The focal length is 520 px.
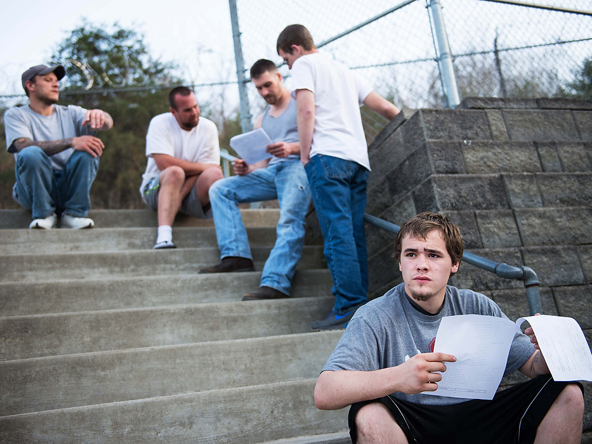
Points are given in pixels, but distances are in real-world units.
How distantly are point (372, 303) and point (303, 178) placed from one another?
1.56 metres

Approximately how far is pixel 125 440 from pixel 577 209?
2.40 meters

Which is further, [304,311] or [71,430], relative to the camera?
[304,311]

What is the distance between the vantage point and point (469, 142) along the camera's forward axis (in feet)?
9.25

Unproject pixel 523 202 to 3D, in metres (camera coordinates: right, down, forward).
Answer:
(1.19, -0.10, 2.69)

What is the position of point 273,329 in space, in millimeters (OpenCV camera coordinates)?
(-117, 569, 2739)

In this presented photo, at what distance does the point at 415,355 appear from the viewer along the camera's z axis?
1.54 m

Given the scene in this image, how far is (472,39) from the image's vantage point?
11.3 feet

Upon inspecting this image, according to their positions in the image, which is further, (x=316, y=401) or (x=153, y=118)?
(x=153, y=118)

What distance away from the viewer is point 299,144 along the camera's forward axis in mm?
2932

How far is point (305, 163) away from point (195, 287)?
37.7 inches

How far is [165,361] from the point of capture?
2.23 metres

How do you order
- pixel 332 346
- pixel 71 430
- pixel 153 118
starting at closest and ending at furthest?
pixel 71 430, pixel 332 346, pixel 153 118

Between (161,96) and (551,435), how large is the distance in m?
8.15

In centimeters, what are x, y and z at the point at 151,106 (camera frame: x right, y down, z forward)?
(-235, -188, 845)

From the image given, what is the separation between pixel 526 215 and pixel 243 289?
1.62 meters

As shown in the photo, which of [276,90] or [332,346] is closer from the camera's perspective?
[332,346]

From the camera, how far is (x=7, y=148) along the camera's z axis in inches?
144

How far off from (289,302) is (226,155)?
305cm

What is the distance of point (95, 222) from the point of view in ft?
12.7

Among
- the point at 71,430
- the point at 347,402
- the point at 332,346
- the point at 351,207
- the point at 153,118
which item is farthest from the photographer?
the point at 153,118

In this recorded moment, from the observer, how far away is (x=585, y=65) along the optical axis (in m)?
3.35

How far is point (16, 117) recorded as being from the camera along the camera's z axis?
3.66m
